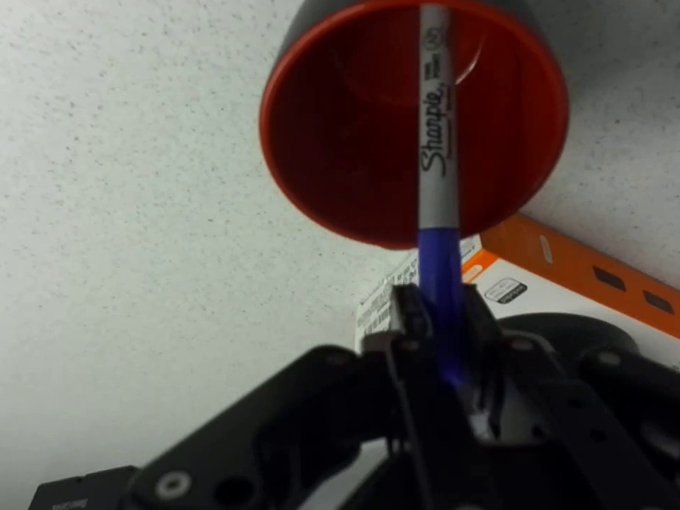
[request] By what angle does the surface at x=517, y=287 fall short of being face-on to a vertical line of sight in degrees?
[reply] Around 1 degree.
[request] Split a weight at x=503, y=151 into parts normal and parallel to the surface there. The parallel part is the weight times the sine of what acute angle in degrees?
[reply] Around 84 degrees.
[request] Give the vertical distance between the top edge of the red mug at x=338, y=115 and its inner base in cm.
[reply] Around 7.8 cm.
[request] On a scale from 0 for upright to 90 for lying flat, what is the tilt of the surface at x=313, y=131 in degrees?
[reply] Around 4 degrees.
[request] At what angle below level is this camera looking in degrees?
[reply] Around 42 degrees.
